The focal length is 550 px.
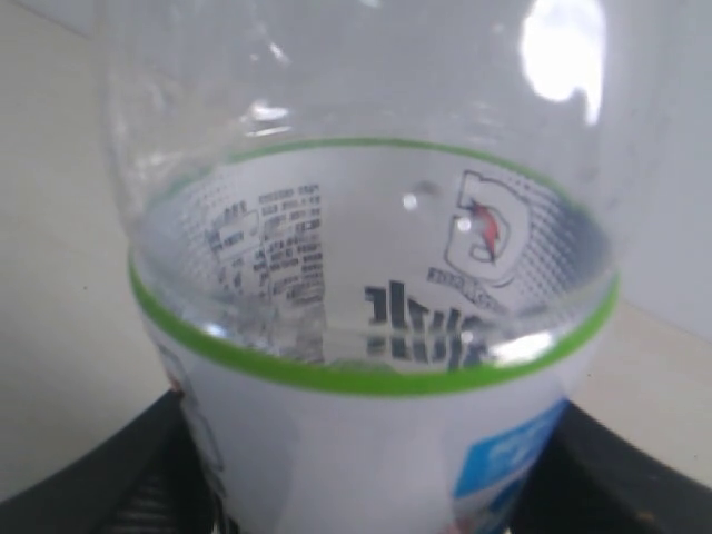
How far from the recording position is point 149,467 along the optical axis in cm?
7.1

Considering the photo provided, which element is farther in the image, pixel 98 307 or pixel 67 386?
pixel 98 307

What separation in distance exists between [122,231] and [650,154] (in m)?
0.303

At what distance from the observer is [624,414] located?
0.286 m

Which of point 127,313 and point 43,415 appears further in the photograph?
point 127,313

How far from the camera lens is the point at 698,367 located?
34.4cm

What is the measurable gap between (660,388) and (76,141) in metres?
0.371

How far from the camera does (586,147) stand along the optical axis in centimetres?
34.0

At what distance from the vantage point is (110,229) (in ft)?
0.922

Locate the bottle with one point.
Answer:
[367,334]

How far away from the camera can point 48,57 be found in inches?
16.20

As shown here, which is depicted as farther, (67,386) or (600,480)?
(67,386)

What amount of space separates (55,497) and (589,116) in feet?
1.116

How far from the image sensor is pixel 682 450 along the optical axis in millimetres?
278

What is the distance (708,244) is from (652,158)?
6.7 cm

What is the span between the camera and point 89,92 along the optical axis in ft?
1.276

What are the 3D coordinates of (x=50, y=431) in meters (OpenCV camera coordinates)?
(-0.104, 0.063, 0.189)

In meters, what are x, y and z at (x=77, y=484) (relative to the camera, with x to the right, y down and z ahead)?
(-0.033, 0.029, 0.067)
